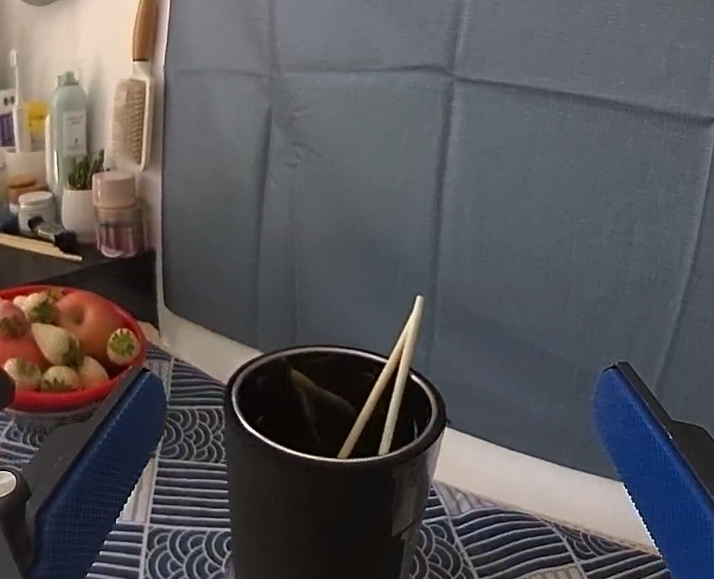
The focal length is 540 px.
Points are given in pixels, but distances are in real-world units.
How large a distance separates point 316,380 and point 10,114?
30.88 inches

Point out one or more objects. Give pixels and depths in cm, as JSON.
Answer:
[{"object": "cup", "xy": [330, 504], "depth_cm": 21.6}, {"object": "chopsticks", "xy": [400, 379], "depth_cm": 27.9}]

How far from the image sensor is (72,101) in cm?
65.4

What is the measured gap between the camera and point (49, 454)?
0.259 feet

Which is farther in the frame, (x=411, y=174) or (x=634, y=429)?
(x=411, y=174)

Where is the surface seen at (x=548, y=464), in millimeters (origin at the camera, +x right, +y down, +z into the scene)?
(164, 157, 436)

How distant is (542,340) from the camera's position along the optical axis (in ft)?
1.35

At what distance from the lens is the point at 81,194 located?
0.63 meters

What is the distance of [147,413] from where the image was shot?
0.341 feet

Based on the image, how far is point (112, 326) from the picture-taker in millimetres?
444

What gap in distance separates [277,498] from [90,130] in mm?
666

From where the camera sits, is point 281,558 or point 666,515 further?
point 281,558

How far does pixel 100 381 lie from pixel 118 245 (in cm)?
27.9

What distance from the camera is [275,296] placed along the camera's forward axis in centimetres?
56.1

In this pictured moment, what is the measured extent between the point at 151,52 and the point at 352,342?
421 millimetres

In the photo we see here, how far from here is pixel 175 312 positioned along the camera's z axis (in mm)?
671

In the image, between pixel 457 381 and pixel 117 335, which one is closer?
pixel 117 335

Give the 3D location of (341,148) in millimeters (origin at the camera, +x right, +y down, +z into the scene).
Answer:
(-14, -124, 467)
